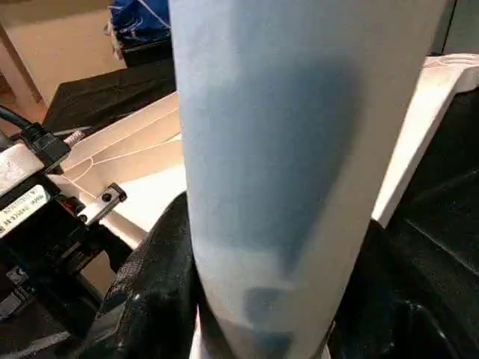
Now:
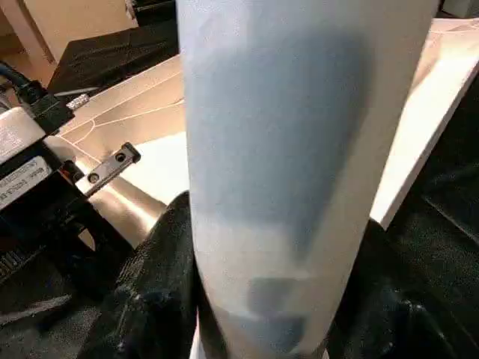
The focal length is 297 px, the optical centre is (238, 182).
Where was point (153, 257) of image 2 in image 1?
on the gripper
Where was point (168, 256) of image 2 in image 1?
on the gripper
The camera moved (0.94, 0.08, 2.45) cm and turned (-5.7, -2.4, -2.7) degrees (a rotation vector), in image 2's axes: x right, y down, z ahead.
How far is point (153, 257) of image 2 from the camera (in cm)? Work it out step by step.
Match in image 1: it moves with the camera, so can't triangulate
Depth by eye ≈ 6.4 cm
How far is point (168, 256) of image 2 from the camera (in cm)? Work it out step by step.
Match in image 1: it moves with the camera, so can't triangulate
Depth by eye ≈ 6.4 cm
